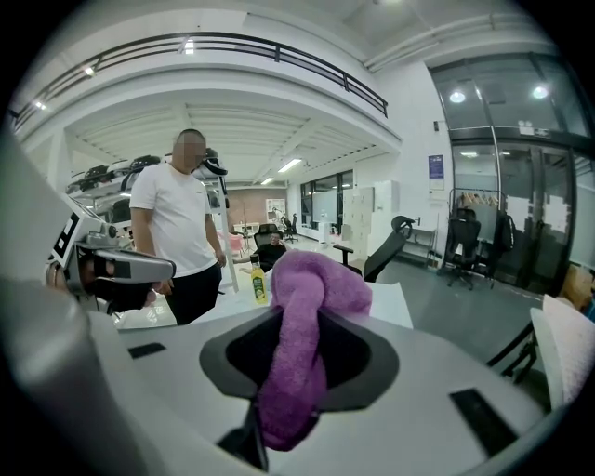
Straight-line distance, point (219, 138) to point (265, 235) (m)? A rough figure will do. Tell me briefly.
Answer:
Around 2.2 m, point to point.
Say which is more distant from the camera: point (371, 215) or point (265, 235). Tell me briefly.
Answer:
Point (371, 215) lies farther out.
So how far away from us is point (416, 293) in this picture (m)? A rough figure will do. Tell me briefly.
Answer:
Roughly 1.5 m from the viewpoint.
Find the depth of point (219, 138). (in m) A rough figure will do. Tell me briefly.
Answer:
Point (219, 138) sits about 2.2 m away.
